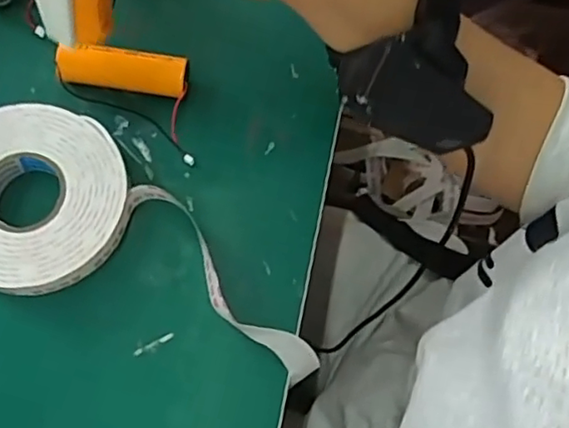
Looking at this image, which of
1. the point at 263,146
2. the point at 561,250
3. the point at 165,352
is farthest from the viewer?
the point at 263,146

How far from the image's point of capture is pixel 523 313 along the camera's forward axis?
253mm

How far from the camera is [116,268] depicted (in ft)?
1.041

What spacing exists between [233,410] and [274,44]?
0.209 meters

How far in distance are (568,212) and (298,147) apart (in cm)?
14.1

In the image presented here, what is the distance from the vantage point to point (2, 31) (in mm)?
346

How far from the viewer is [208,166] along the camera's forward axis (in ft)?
1.112

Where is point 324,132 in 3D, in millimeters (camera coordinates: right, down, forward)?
(22, -46, 346)

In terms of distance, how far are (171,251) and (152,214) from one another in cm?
2.3

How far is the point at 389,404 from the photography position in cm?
39.9

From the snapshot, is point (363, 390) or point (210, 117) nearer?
point (210, 117)

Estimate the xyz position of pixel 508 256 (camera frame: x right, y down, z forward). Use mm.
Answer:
(124, 24, 347)

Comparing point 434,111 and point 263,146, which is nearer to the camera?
point 434,111

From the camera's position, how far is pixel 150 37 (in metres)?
0.373

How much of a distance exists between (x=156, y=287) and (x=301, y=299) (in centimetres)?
7.7

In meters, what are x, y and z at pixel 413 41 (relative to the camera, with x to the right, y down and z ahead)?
(0.055, -0.074, 0.268)

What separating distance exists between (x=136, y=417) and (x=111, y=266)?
0.079 meters

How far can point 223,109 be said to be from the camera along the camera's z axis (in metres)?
0.351

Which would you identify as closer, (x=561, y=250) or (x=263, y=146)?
(x=561, y=250)

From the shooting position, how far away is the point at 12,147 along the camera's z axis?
1.016ft

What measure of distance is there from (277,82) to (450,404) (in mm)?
201

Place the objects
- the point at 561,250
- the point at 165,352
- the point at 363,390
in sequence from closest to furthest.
the point at 561,250, the point at 165,352, the point at 363,390

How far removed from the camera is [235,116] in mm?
351
